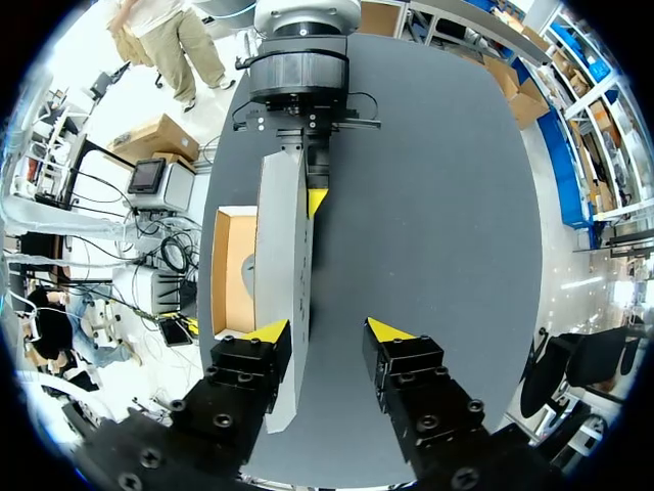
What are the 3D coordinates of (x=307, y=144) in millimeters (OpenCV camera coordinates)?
(-21, -93, 182)

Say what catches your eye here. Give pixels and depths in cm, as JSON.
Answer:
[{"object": "lid", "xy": [283, 267], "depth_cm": 16.3}]

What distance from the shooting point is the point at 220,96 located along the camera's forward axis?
3.895 ft

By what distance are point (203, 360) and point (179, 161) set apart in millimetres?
1069

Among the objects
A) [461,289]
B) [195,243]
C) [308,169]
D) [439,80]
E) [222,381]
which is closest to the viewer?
[222,381]

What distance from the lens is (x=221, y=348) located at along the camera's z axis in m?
0.075

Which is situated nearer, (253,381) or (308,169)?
(253,381)

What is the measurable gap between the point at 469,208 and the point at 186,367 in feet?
5.376

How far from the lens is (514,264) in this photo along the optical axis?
30.6 centimetres

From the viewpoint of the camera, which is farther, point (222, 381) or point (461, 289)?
point (461, 289)

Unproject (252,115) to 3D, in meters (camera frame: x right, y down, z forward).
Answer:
(-0.066, -0.114, 0.154)

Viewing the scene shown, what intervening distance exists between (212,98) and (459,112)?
1.691m

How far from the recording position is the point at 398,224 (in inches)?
12.45

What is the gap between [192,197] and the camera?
1.019 metres

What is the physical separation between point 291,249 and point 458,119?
0.436 m

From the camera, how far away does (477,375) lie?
0.287 m

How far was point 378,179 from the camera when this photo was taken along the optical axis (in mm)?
323

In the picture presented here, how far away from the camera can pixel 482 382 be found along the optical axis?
28.5cm
